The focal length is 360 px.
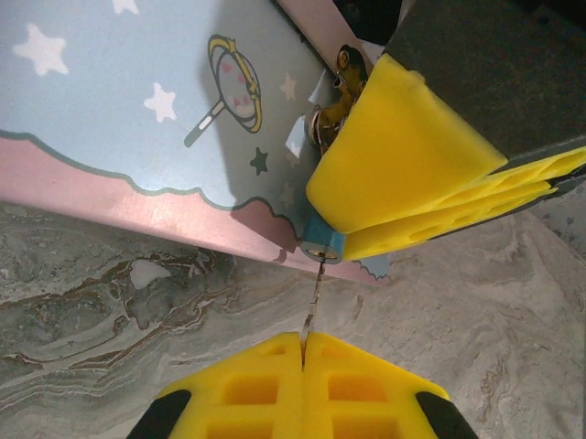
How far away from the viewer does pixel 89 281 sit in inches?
7.37

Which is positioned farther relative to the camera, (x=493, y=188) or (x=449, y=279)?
(x=449, y=279)

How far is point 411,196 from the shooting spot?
7.6 cm

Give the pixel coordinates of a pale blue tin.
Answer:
(138,91)

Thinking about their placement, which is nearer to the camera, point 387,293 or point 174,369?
point 174,369

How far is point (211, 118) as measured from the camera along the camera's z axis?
8.3 centimetres

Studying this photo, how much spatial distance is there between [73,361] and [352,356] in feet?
0.48

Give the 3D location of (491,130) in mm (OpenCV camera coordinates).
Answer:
(36, -17, 67)

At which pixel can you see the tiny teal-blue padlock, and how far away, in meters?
[329,245], 0.095 meters

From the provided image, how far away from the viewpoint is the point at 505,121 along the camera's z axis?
0.216 feet

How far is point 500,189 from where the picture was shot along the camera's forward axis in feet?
0.25

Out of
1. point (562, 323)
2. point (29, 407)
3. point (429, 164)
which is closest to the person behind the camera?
point (429, 164)

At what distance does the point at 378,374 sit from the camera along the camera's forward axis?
2.76 inches

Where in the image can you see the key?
(317, 290)

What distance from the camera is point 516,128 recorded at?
2.56 inches

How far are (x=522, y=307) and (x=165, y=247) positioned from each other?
363 mm

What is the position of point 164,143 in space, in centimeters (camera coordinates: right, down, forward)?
(-2.8, -1.6, 7.6)

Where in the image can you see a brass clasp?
(347, 69)

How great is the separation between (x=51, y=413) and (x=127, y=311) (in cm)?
5.3

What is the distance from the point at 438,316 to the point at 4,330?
0.29m

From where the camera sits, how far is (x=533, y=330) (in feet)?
1.17
